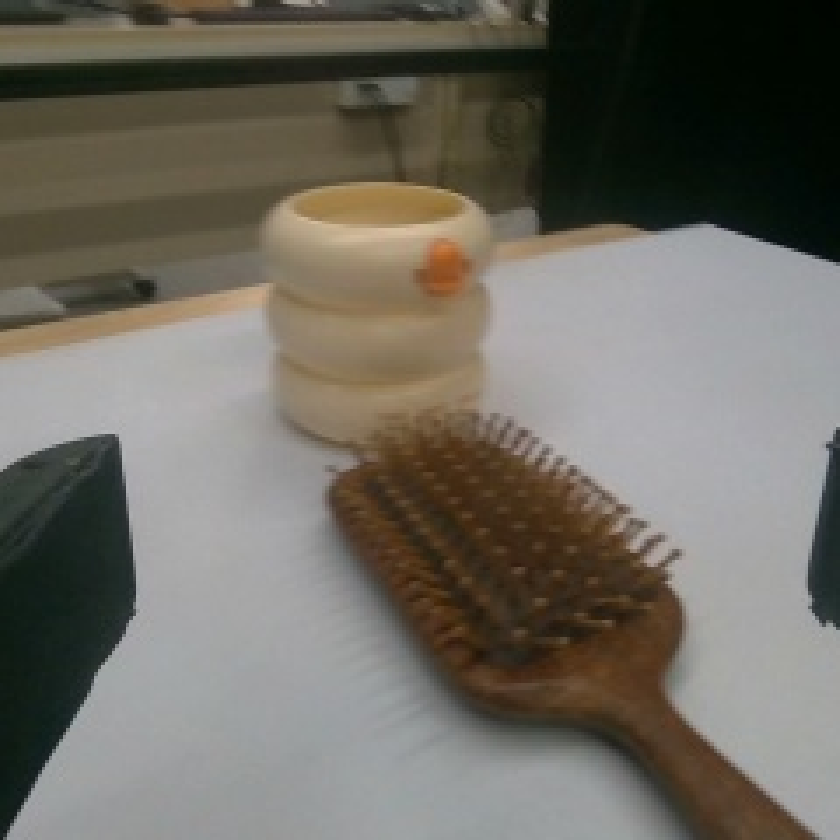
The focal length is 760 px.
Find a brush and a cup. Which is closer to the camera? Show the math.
Brush: at (516, 568), depth ≈ 23.2 cm
Cup: at (379, 306), depth ≈ 30.5 cm
Compare the depths: 23.2 < 30.5
Answer: brush
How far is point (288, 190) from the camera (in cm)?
156.3
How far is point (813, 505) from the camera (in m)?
0.30
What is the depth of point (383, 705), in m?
0.22
